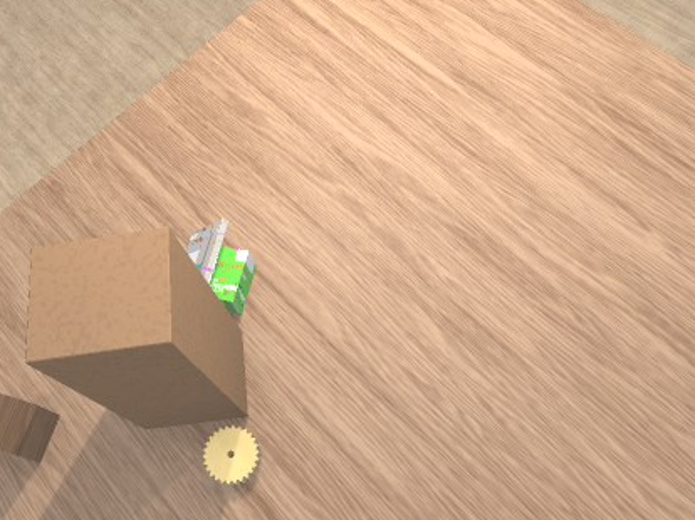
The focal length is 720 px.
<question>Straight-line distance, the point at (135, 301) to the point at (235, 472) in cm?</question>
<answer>24.3</answer>
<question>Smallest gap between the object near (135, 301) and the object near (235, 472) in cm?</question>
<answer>0.9</answer>
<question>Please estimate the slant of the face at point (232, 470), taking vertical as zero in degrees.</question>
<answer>89</answer>
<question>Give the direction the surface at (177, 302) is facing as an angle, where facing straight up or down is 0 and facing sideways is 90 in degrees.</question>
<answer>89</answer>
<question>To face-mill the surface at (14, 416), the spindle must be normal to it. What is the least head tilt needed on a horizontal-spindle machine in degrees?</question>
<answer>90</answer>
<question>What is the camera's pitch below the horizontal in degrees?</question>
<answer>66</answer>
